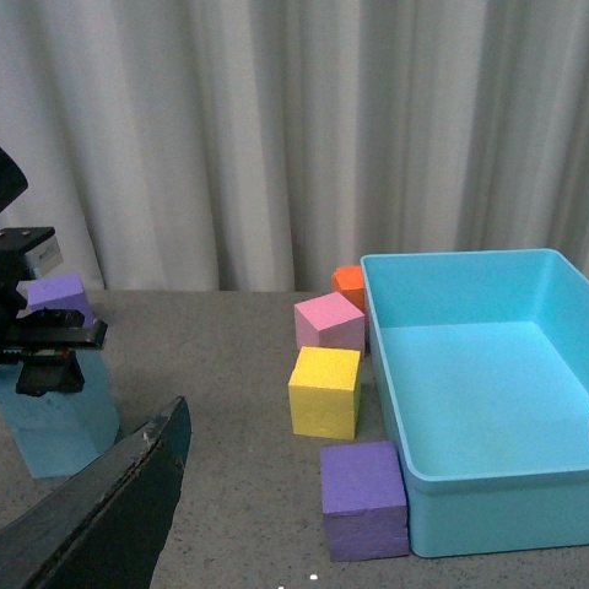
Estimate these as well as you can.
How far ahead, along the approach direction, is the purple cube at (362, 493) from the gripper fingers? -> About 15.1 cm
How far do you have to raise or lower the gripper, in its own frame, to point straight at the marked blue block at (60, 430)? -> 22.3 cm down
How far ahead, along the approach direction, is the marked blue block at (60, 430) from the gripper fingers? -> About 21.5 cm
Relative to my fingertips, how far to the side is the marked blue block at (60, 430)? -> 23.9 cm left
